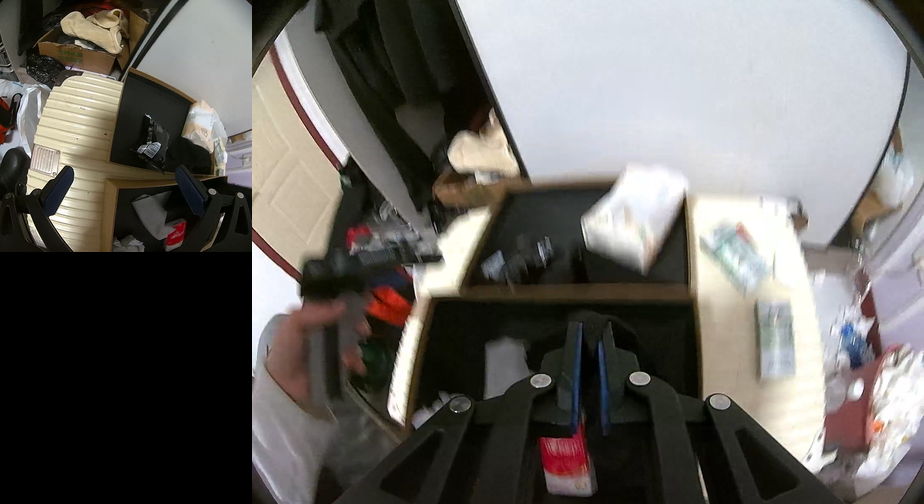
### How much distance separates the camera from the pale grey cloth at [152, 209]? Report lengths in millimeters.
191

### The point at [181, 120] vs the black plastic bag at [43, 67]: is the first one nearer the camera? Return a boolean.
true

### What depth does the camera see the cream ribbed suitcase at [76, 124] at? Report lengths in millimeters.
213

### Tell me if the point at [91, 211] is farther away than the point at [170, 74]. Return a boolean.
false

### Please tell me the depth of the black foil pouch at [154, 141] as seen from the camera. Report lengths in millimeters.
201

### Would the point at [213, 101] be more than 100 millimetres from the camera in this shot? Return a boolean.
true

